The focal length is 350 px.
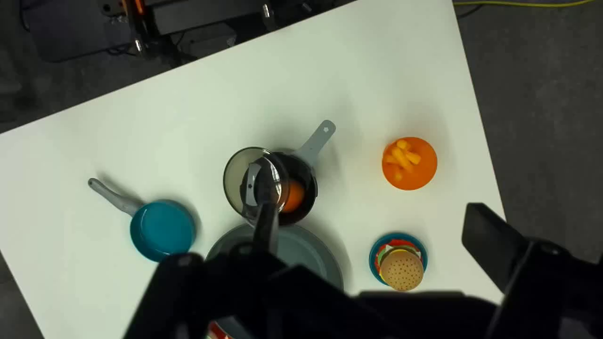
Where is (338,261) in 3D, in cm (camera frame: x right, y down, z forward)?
(6.4, 16.0, 61.6)

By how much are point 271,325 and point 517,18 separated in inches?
58.28

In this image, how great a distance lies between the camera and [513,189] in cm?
133.2

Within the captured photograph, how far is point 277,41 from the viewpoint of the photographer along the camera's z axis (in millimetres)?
552

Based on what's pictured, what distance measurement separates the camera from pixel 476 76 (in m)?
1.265

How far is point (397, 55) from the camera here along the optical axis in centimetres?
54.3

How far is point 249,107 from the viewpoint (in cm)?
57.7

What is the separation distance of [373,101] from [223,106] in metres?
0.248

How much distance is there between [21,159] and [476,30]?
137.1 cm

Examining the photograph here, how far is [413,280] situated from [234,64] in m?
0.450

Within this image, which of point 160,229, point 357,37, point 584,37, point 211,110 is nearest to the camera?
point 357,37

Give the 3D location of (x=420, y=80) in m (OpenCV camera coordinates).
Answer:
(0.187, -0.144, 0.548)

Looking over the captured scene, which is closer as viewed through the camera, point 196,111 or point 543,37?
point 196,111

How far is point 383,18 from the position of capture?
1.752 feet

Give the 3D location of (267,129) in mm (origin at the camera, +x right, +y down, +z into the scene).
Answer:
(-59, -71, 582)

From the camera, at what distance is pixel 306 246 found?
1.965 feet

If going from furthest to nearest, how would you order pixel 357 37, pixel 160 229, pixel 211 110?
pixel 160 229
pixel 211 110
pixel 357 37

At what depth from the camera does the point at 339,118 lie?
56.9cm

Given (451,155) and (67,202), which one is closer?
(451,155)

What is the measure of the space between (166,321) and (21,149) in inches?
28.44

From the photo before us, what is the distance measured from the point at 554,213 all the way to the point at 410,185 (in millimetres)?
1162

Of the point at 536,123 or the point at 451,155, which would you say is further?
the point at 536,123

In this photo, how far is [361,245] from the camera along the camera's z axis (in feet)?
1.996
